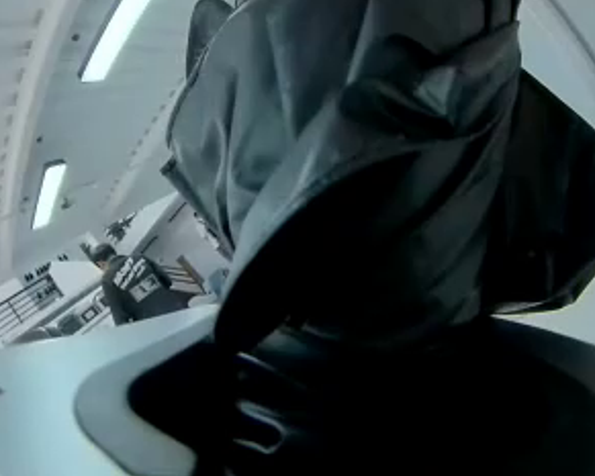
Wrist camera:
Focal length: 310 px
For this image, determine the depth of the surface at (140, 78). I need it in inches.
About 109.0 inches from the camera.

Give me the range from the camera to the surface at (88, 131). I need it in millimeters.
Roughly 2891 millimeters from the viewpoint.

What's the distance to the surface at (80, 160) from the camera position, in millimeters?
3248 millimeters from the camera.

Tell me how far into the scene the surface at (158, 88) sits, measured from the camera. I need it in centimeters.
Its depth is about 315.4 centimeters.

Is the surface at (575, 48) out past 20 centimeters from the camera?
Yes.

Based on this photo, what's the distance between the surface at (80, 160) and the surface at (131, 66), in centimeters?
Around 140.7 centimeters, point to point.

